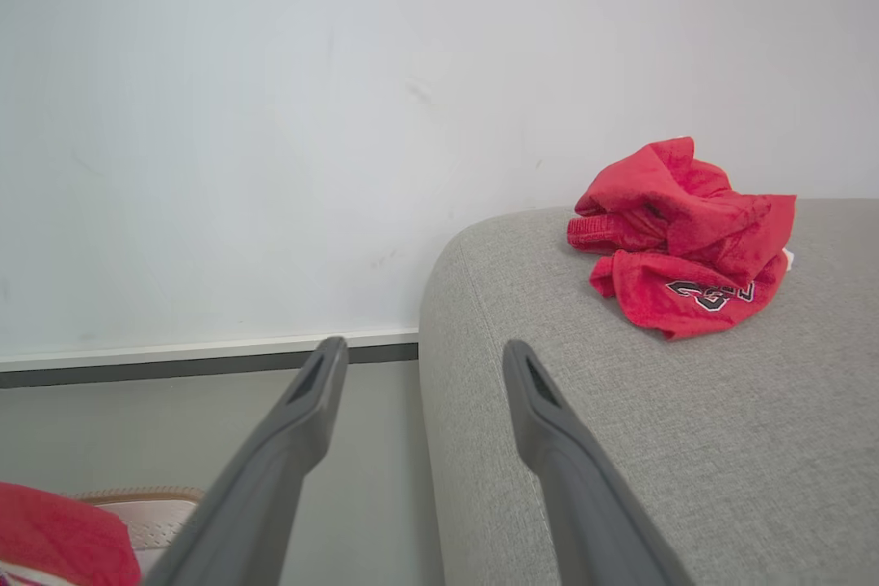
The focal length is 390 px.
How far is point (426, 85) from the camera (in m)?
0.469
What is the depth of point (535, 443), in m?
0.079
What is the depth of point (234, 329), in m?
0.656
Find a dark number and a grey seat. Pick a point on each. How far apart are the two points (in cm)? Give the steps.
Dark number: pixel (711, 298), depth ≈ 24.6 cm
Grey seat: pixel (724, 448), depth ≈ 18.3 cm
Difference across the image ≈ 8.6 cm
Depth difference = 24.6 - 18.3 = 6.3 cm
Distance = sqrt(difference across the image^2 + depth difference^2) = sqrt(8.6^2 + 6.3^2) = 10.7 cm
